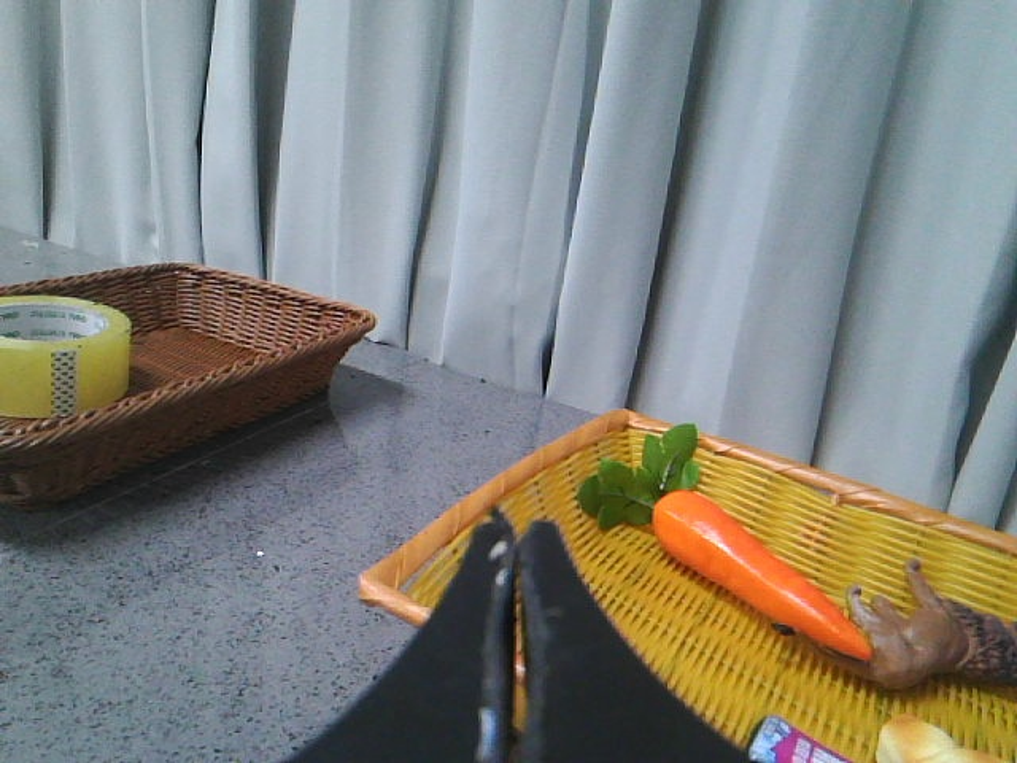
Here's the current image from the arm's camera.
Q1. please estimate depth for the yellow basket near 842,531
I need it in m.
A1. 0.477 m

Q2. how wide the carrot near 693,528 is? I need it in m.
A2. 0.030 m

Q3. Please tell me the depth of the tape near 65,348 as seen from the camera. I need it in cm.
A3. 52.0 cm

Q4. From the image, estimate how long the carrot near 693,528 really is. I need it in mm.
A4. 140 mm

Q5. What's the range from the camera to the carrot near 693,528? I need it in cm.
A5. 46.1 cm

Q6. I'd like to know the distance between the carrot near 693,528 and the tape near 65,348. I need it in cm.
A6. 42.1 cm

